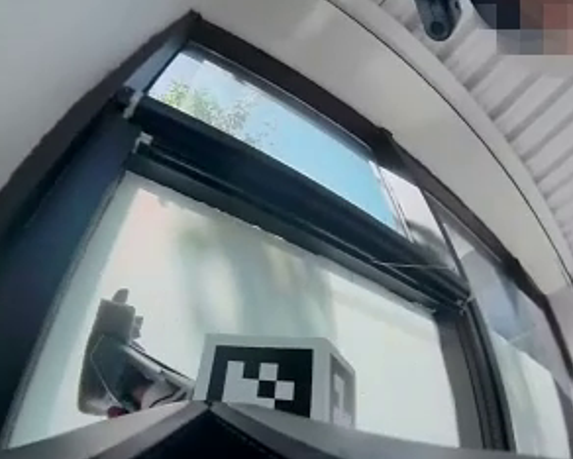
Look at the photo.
Along the viewing direction, how far away is the surface at (x=301, y=410)? No need to be exact. Answer in a sentence.
From the viewpoint of this photo, the surface at (x=301, y=410) is 126 mm away.
Along the viewing direction, how far away is the surface at (x=77, y=48)? No need to be exact. Answer in a sentence.
From the viewpoint of this photo, the surface at (x=77, y=48) is 263 mm away.
Along the viewing direction, how far away is the surface at (x=32, y=6)? No need to be exact. Answer in a sentence.
From the viewpoint of this photo, the surface at (x=32, y=6) is 150 mm away.
Along the viewing direction, how far away is the surface at (x=12, y=197)? No need to be exact. Answer in a sentence.
From the viewpoint of this photo, the surface at (x=12, y=197) is 192 mm away.
